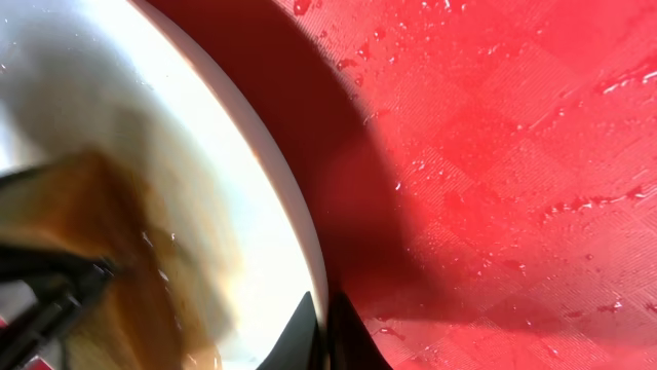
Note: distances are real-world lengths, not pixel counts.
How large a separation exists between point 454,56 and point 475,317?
6.3 cm

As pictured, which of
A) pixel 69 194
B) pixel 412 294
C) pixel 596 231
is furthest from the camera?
pixel 69 194

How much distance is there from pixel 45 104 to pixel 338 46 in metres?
0.113

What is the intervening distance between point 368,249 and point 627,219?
0.054 m

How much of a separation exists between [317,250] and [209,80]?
0.050 metres

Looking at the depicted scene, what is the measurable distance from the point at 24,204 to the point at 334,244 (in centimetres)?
10.1

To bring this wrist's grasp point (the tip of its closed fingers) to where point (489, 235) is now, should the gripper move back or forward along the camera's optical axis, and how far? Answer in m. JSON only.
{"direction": "back", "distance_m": 0.021}

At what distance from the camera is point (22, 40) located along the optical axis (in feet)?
0.353

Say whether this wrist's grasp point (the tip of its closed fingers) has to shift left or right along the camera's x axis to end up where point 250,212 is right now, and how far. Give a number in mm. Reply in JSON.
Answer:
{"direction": "left", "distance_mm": 21}

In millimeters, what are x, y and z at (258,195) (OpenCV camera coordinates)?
(-18, 3, 92)

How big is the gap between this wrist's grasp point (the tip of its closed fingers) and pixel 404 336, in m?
0.025

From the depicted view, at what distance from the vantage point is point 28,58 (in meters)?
0.111

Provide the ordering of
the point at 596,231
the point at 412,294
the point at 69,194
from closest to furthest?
1. the point at 596,231
2. the point at 412,294
3. the point at 69,194

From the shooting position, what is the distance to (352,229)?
3.47 inches

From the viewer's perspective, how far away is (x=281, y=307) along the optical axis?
0.348 ft

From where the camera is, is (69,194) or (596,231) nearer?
(596,231)

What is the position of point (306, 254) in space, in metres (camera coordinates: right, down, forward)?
(-0.005, 0.018, 0.083)

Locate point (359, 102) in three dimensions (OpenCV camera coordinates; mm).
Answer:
(8, -18, 74)

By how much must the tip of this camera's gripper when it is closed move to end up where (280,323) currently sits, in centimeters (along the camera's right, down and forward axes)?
(-1.5, 1.1, 1.5)

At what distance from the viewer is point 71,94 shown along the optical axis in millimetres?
110

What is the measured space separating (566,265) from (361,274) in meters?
0.047

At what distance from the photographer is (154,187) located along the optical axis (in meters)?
0.109

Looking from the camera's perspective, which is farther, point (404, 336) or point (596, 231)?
point (404, 336)

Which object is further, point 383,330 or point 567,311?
point 383,330

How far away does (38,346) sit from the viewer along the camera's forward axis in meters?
0.101

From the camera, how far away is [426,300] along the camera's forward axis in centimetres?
8.7

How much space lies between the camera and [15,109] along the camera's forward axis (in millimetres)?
126
